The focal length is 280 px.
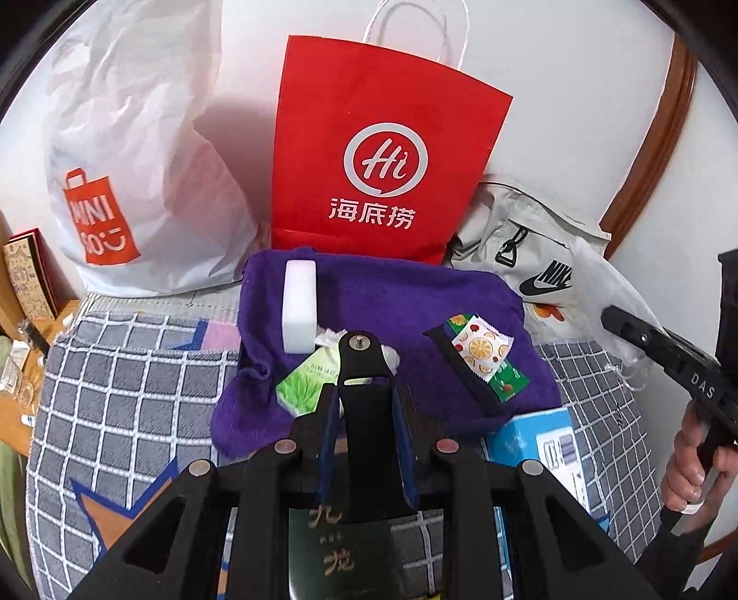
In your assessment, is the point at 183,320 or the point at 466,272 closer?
the point at 183,320

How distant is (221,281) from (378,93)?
253 millimetres

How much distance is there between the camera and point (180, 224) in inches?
7.70

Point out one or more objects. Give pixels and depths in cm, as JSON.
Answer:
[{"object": "black strap", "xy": [463, 371], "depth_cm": 30.6}]

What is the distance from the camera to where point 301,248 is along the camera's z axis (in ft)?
1.02

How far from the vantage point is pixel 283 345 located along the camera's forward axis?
0.26m

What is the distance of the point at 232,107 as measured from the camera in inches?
10.11

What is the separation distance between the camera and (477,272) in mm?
372

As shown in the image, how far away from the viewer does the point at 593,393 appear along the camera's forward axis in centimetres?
34.3

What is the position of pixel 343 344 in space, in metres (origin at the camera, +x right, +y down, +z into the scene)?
(-0.010, 0.012, 0.140)

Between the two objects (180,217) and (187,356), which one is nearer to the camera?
(180,217)

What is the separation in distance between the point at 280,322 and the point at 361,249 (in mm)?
136

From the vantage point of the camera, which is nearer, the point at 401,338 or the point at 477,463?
the point at 477,463

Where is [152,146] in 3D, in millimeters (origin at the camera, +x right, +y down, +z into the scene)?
(-152, -125, 131)

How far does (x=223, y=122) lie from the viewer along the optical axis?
10.59 inches

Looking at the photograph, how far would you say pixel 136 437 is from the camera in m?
0.18

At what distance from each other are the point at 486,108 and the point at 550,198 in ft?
0.68

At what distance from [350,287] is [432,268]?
0.11 meters
